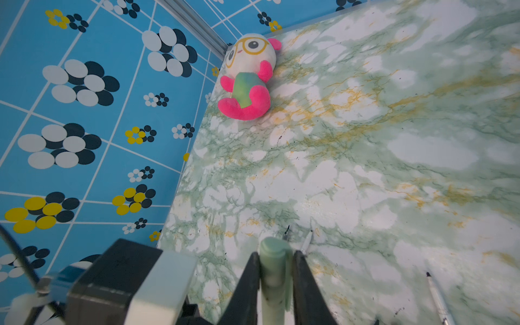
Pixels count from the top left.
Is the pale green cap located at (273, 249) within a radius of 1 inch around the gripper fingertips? Yes.
